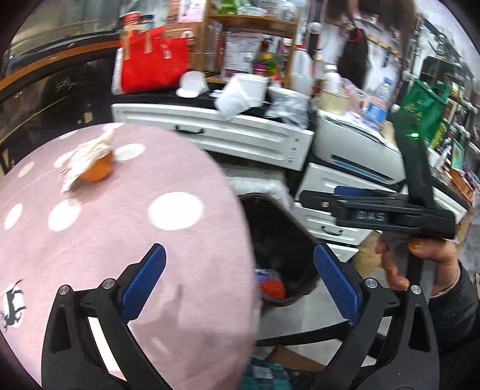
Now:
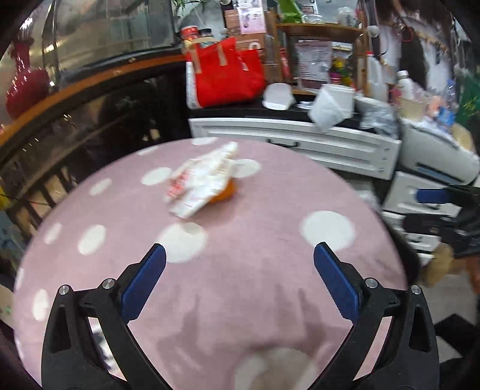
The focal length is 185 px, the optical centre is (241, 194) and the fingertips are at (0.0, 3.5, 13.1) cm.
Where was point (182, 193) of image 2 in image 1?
[65, 173]
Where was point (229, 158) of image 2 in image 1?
[103, 144]
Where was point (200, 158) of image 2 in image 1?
[85, 143]
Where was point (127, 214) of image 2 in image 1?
[38, 194]
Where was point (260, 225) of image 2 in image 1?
[120, 203]
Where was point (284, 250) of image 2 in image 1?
[130, 227]
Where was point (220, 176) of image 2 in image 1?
[86, 159]
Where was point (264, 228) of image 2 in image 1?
[123, 205]
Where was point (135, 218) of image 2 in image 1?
[41, 196]
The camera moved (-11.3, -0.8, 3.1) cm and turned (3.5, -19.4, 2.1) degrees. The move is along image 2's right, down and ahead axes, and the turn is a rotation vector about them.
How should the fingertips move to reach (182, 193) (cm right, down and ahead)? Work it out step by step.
Match in image 1: (65, 173)
Lens distortion: too large to triangulate
Depth ≈ 22.7 cm
Right of the camera ≈ -7.4 cm
Down from the camera ≈ -0.1 cm
From the fingertips = (right, down, depth) - fingertips = (-7.4, -0.1, 22.7) - (0.0, 3.5, 13.1) = (-7.4, -3.6, 9.6) cm
Would closing now pinch that exact spot? no
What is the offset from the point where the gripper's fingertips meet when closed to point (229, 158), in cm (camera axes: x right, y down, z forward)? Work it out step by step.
Match in image 1: (103, 144)
Lens distortion: too large to triangulate
Depth ≈ 24.3 cm
Right of the camera = (x - centre x) · depth / focal length = (229 - 241) · 24.3 / 185 = -1.6 cm
Down from the camera = (y - centre y) · depth / focal length = (158 - 194) · 24.3 / 185 = -4.7 cm
From the fingertips = (right, down, depth) - fingertips = (-1.6, -4.7, 24.3) - (0.0, 3.5, 13.1) = (-1.6, -8.2, 11.2) cm
Would closing now pinch that exact spot? no
